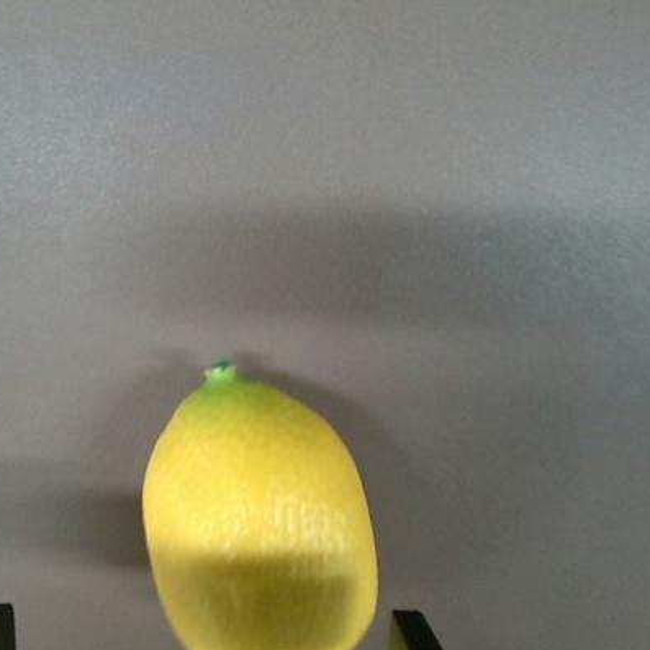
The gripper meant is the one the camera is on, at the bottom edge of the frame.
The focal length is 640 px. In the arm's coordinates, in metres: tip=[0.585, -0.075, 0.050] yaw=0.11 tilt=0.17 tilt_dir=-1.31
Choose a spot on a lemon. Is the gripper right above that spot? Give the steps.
Lemon: at (261, 547)
Spot straight below the gripper: (202, 639)
Offset right in the picture ≈ 0.015 m
Offset up in the picture ≈ 0.029 m
Picture right, in the arm's axes = (cos(yaw), sin(yaw)) = (cos(0.11), sin(0.11)) = (0.994, 0.110)
Picture up, in the arm's axes = (-sin(yaw), cos(yaw)) = (-0.110, 0.994)
Move = offset right × picture right + offset up × picture up = 0.015 × (0.994, 0.110) + 0.029 × (-0.110, 0.994) = (0.012, 0.030) m
Goal = tip + move = (0.585, -0.075) + (0.012, 0.030) = (0.597, -0.045) m
Length of the move = √(0.012² + 0.030²) = 0.032 m
Lined up (within 0.02 m)? 0.032 ≥ 0.02, so no
